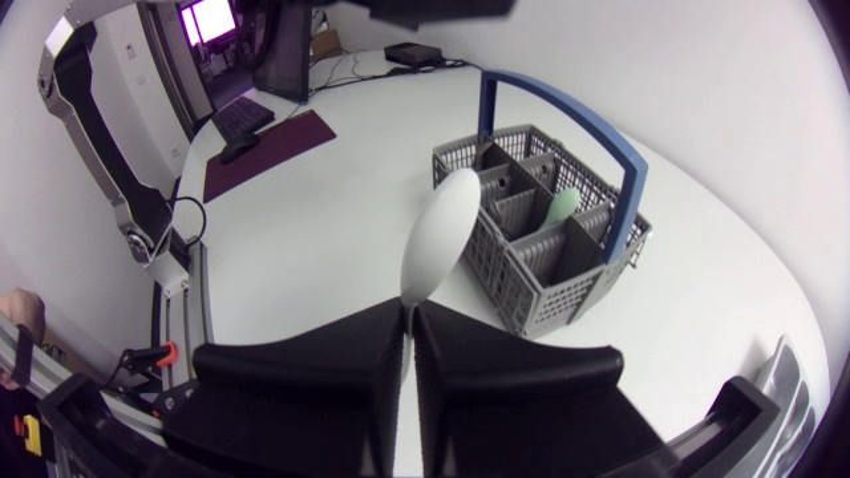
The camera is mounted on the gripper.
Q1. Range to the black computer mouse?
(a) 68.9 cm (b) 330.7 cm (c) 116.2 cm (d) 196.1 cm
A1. a

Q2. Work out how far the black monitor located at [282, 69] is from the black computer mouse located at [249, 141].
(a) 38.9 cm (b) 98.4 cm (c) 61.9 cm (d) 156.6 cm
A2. a

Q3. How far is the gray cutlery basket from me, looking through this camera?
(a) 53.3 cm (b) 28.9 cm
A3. b

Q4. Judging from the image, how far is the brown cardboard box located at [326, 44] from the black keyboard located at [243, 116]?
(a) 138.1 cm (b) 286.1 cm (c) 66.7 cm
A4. a

